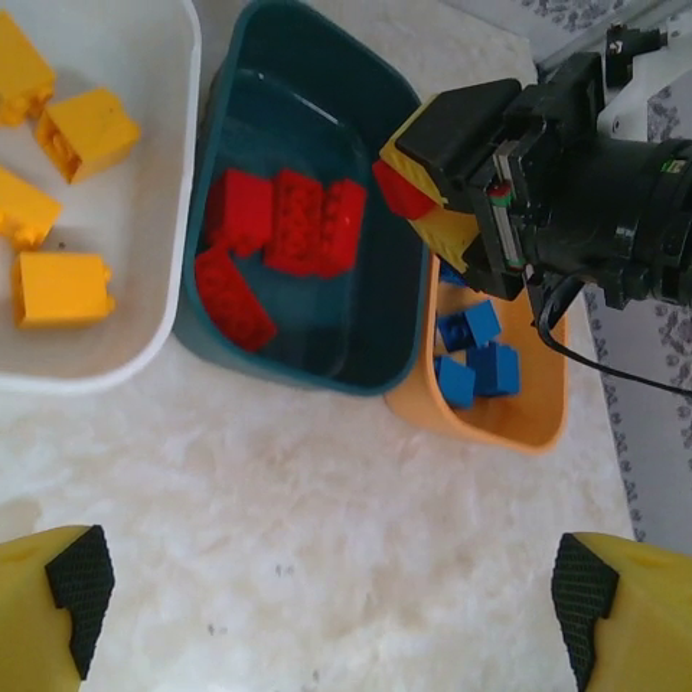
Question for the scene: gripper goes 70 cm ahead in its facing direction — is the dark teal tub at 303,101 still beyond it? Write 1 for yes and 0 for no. 0
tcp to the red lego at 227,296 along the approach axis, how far The red lego at 227,296 is 24.8 cm ahead.
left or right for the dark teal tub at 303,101 Pretty sure it's left.
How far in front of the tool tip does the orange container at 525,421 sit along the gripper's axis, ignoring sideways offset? Something like 33.2 cm.
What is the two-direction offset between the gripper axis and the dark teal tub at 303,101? The gripper should go 2.2 cm left and 5.4 cm up.
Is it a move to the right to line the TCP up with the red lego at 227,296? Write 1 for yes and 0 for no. 0
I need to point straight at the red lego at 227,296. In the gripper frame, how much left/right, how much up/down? To center the red lego at 227,296 on the tool axis, the gripper moves 6.3 cm left and 4.7 cm down.
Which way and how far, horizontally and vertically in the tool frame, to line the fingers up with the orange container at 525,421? Shift 16.2 cm right and 18.9 cm down.
